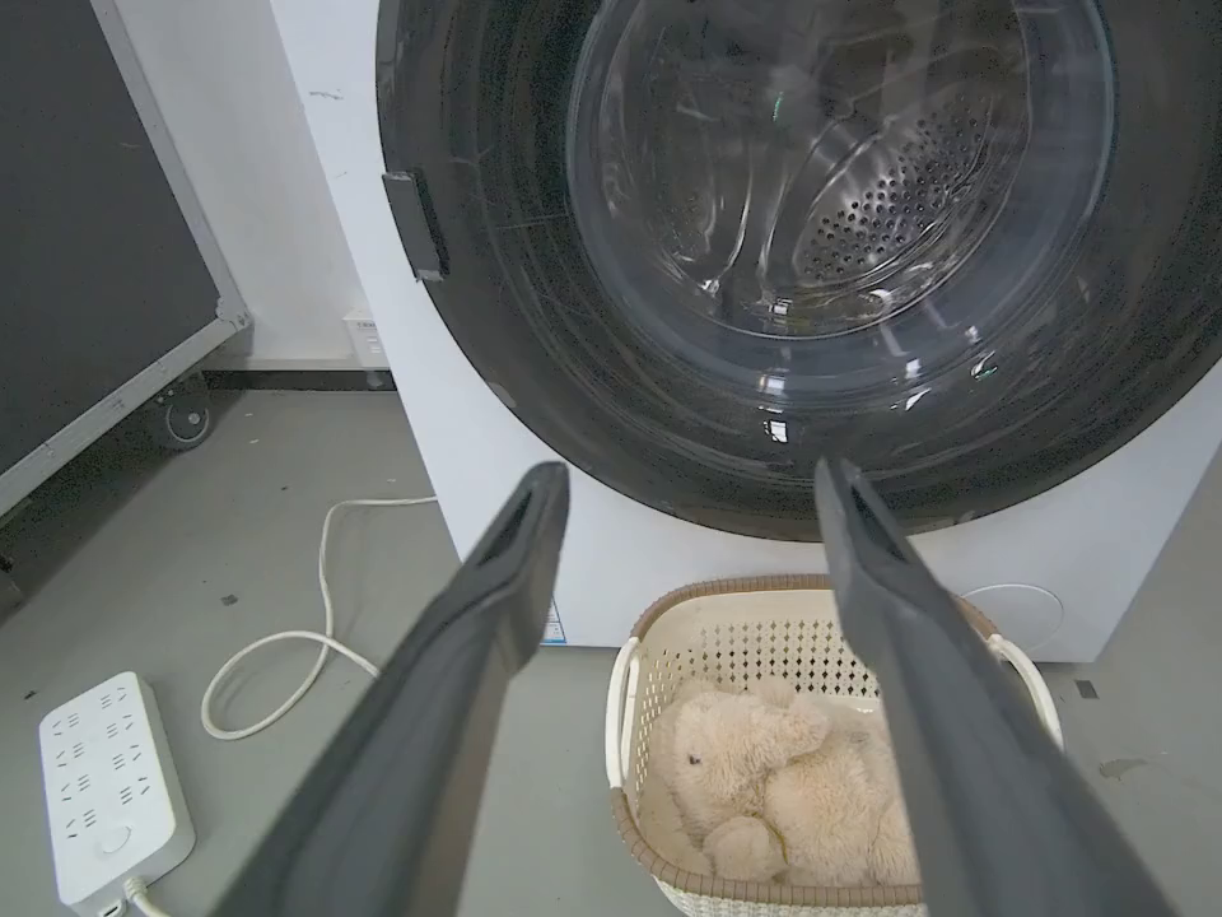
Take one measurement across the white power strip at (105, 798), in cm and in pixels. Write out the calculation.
True span: about 11.5 cm
Edge pixels: (48, 815), (175, 778)
Span in the image = sqrt((175 - 48)^2 + (815 - 778)^2) = 132 px
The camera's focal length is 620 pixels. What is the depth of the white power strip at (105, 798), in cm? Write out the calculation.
Depth = focal length * true span / span in the image = 620 * 11.5 / 132 = 54.0 cm
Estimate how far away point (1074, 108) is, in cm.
34.0
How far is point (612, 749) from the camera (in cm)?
41.1
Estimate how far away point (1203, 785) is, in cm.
53.0
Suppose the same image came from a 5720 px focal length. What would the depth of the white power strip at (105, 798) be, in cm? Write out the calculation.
Depth = focal length * true span / span in the image = 5720 * 11.5 / 132 = 498.3 cm
